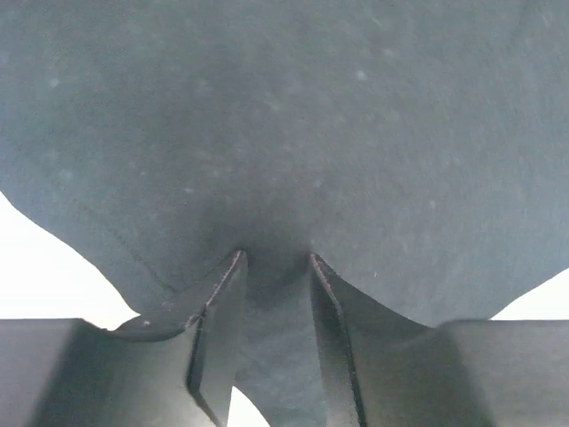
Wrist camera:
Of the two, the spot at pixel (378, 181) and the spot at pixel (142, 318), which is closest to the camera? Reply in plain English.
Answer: The nearer one is the spot at pixel (142, 318).
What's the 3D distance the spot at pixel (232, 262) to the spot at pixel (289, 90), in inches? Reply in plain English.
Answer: I get 2.5 inches.
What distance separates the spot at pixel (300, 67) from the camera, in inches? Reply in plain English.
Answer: 4.7 inches or so.
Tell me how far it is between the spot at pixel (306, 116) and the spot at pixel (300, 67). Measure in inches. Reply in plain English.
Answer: Close to 0.7 inches.
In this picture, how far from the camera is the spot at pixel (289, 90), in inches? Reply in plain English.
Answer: About 4.8 inches from the camera.
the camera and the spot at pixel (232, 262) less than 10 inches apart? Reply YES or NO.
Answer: YES
